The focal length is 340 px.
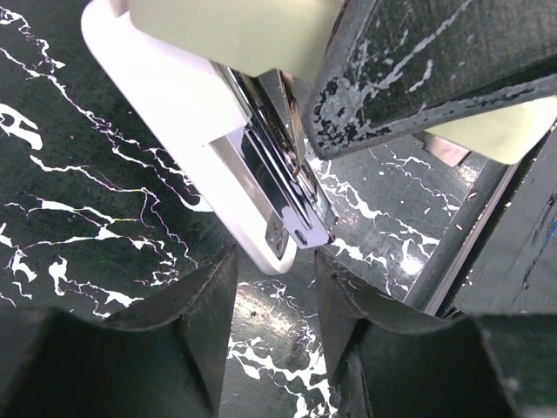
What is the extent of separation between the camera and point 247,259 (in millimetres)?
237

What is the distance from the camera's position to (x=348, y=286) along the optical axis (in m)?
0.10

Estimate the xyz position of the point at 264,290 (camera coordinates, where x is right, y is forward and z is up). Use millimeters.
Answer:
(-11, 243, -56)

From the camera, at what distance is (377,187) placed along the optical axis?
10.37 inches

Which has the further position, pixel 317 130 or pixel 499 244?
pixel 499 244

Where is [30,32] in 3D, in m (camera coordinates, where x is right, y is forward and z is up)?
(-0.139, 0.188, 0.101)

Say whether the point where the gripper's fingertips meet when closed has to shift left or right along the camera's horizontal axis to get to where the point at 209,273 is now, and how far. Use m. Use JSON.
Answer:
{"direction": "left", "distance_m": 0.021}

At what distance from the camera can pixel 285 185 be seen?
0.364ft

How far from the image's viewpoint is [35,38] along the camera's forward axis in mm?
189

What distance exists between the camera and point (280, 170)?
0.11 meters

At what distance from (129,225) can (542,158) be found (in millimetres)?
359

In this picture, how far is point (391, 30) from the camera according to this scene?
61 millimetres

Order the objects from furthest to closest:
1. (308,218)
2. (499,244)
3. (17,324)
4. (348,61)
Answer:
(499,244), (308,218), (348,61), (17,324)

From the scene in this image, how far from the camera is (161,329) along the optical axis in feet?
0.20

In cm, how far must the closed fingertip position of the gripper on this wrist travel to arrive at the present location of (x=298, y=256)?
10.1

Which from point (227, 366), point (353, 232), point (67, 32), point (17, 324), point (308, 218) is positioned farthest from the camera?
point (353, 232)

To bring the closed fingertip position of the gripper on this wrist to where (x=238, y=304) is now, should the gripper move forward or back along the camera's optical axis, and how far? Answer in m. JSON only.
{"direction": "forward", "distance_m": 0.088}

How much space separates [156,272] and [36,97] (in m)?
0.12

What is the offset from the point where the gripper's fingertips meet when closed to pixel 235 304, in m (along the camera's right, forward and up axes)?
(-0.029, 0.088, -0.045)

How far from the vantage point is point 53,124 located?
195 millimetres

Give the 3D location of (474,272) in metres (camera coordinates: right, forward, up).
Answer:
(0.173, 0.299, -0.053)

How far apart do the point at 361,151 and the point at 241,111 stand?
18.3 cm

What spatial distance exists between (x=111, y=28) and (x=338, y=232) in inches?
8.03

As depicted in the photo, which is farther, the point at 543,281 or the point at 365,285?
the point at 543,281

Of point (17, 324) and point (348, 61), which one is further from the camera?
point (348, 61)

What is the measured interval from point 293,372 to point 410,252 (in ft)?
0.43

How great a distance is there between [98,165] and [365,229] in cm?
19.1
